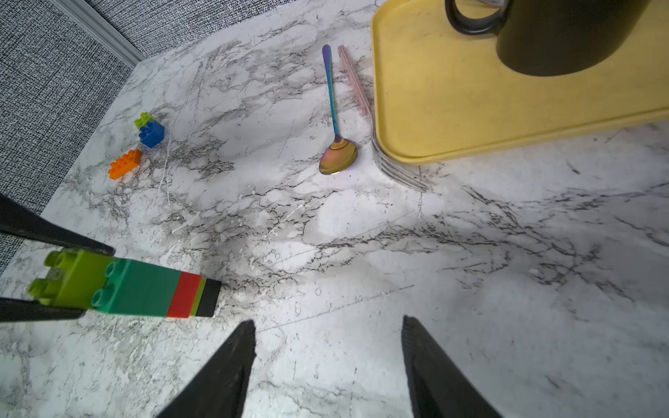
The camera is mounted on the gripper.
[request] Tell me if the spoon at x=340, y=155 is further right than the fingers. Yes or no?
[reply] Yes
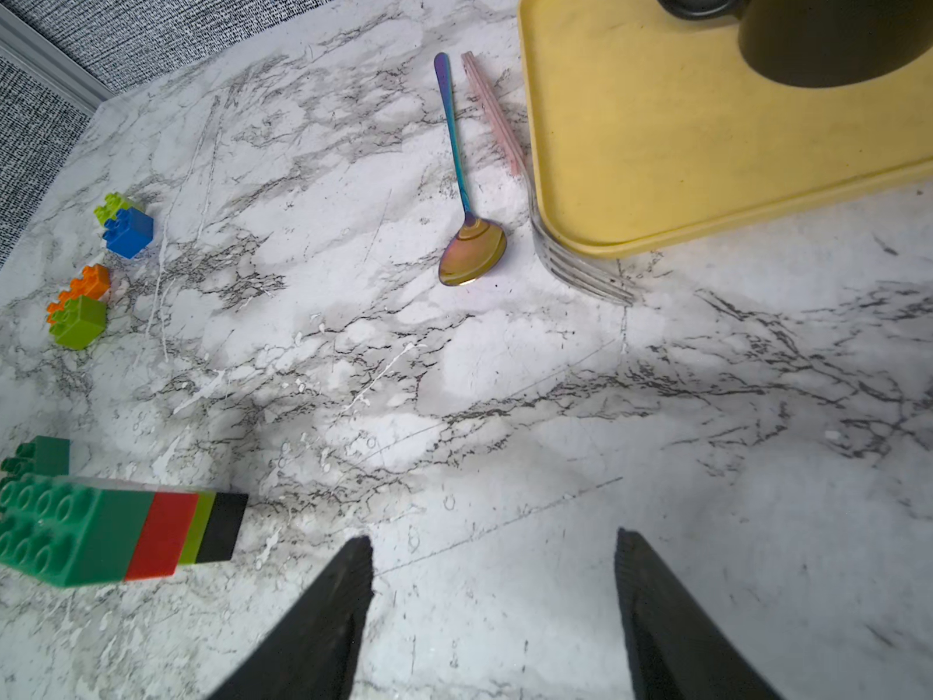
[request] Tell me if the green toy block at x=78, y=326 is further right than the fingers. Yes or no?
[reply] No
